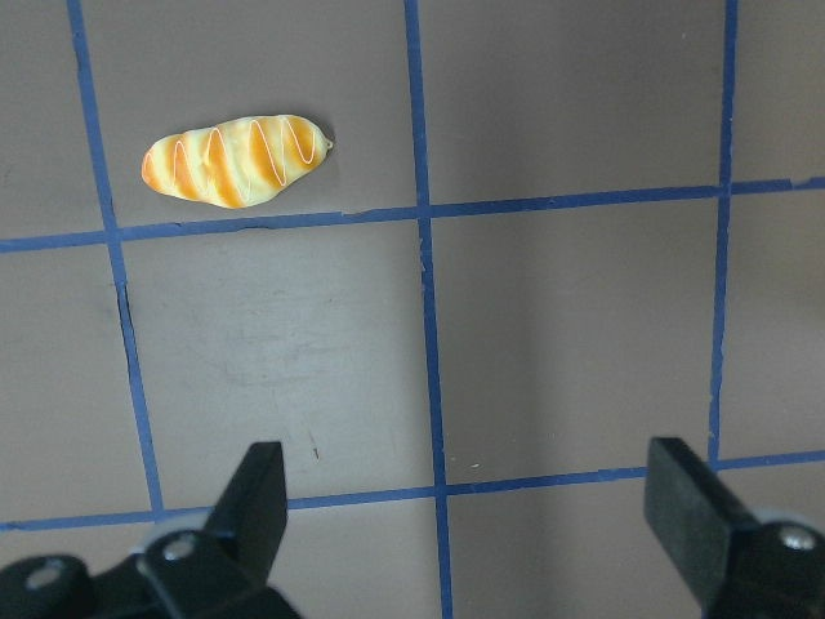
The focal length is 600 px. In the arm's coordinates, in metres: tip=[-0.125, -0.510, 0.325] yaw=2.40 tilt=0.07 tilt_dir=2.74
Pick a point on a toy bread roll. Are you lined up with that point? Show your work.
Toy bread roll: pixel (233, 160)
Spot straight below the gripper: (419, 281)
Offset right in the image ~ -0.130 m
Offset up in the image ~ 0.093 m
Image right, in the arm's axes = (cos(yaw), sin(yaw)) = (cos(2.40), sin(2.40)) = (-0.737, 0.675)
Image up, in the arm's axes = (-sin(yaw), cos(yaw)) = (-0.675, -0.737)
Move = offset right * image right + offset up * image up = -0.130 * (-0.737, 0.675) + 0.093 * (-0.675, -0.737) = (0.033, -0.156) m
Goal = tip + move = (-0.125, -0.510) + (0.033, -0.156) = (-0.092, -0.666) m
Length of the move = sqrt(0.033**2 + (-0.156)**2) = 0.159 m
Lined up (within 0.02 m)? 0.159 >= 0.02, so no
